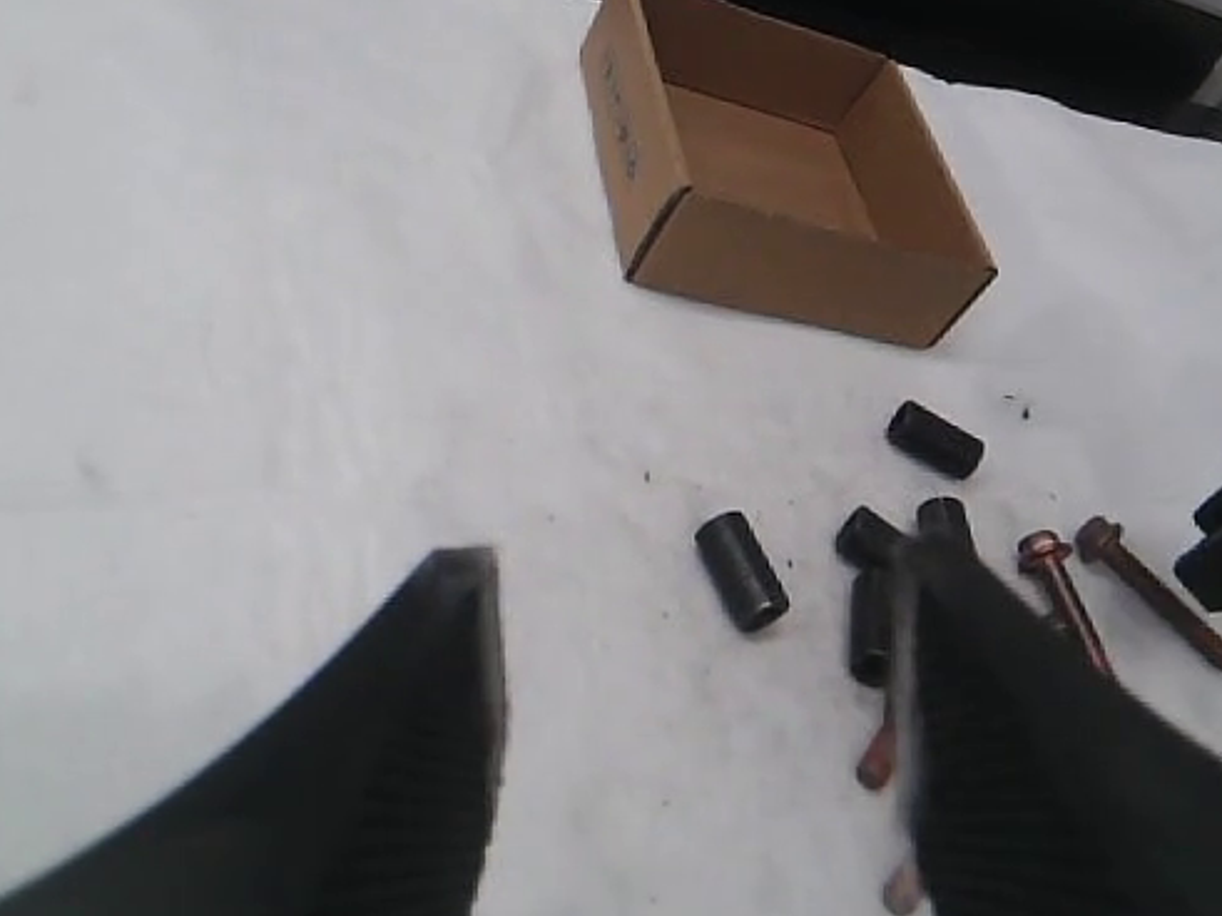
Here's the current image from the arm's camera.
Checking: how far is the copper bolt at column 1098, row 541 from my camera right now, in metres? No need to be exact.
I'd say 0.47 m.

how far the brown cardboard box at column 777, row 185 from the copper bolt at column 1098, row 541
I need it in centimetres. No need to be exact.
~21 cm

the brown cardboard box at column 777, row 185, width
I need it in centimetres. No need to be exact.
About 18 cm, judging by the image.

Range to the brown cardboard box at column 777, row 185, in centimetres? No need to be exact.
About 56 cm from the camera.

